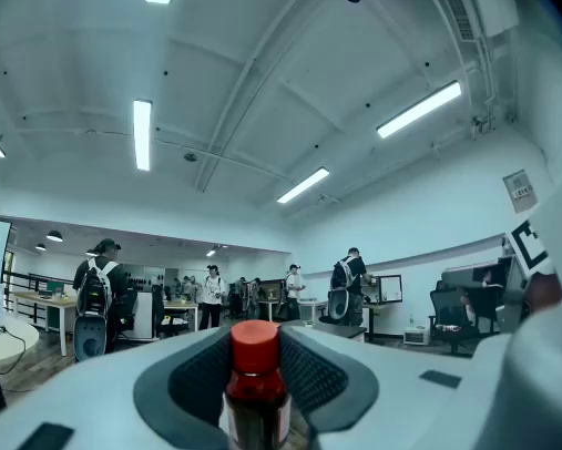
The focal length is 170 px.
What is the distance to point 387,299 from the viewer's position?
2437mm

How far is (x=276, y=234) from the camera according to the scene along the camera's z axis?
188.27 inches

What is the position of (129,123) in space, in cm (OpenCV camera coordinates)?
(-242.8, -182.5, 193.4)

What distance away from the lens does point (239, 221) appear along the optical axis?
418.4 centimetres

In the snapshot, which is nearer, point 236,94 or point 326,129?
point 236,94

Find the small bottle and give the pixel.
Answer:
[256,390]

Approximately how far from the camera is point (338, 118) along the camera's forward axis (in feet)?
7.92

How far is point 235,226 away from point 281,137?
2307 millimetres

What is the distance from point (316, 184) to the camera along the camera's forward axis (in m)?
3.89

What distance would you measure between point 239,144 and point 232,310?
571.6cm

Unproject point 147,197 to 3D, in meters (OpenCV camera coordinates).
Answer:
(-2.816, -0.672, 2.933)

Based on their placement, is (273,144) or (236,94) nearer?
(236,94)

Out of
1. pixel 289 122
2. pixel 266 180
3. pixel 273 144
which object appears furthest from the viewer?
pixel 266 180

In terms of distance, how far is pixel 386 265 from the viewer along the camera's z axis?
3070mm

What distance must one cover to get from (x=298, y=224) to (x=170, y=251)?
15.101 ft

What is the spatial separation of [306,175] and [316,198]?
91.3cm

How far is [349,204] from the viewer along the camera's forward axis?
3.90 metres

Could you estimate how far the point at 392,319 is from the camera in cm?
267.1
